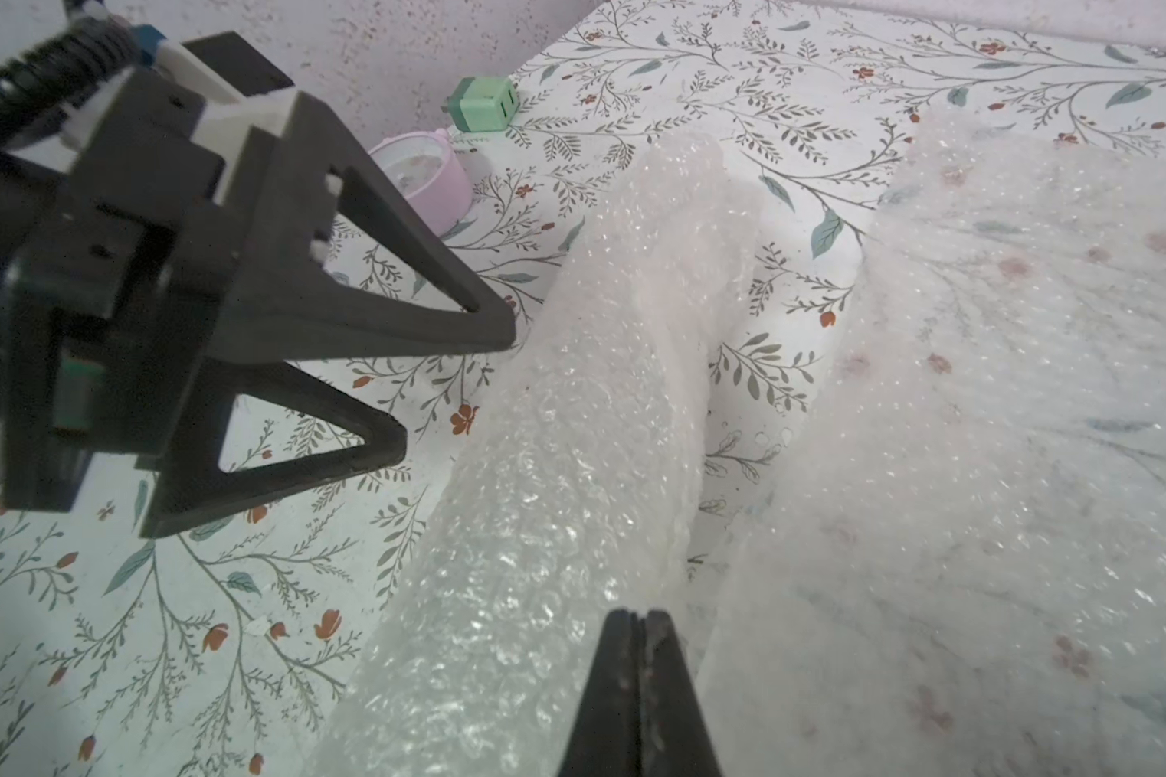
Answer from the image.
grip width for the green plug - 6 centimeters
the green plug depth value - 42 centimeters
